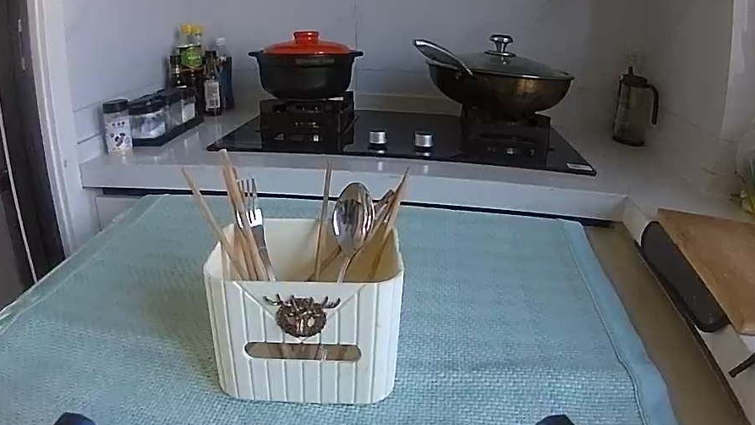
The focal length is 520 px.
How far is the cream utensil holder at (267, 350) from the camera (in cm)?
41.6
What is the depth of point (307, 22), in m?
1.277
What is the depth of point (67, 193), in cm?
92.8
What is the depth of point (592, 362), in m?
0.470
